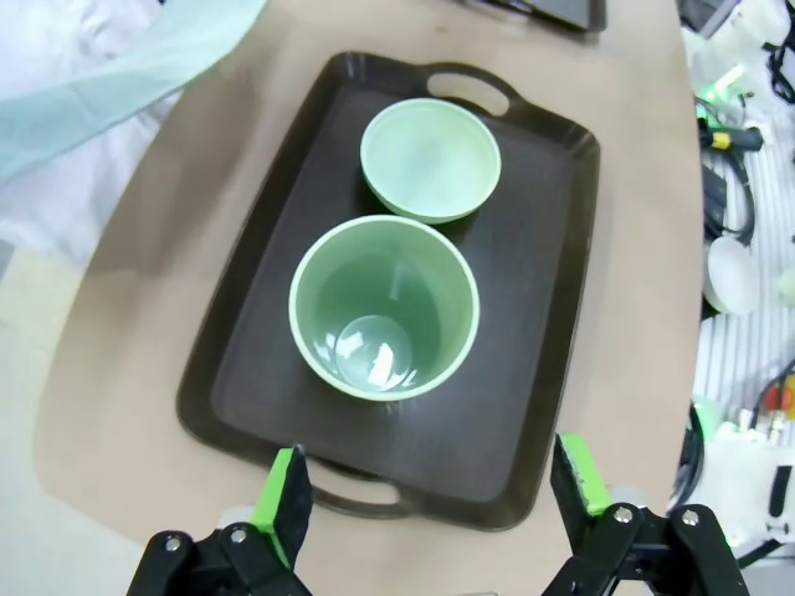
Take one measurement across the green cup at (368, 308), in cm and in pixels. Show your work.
Actual span ≈ 8.6 cm
Endpoints: (288, 308), (478, 308)
Apparent span = 478 - 288 = 190 px
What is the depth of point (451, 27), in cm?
46.6
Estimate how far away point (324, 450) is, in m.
0.335
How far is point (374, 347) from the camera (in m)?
0.355
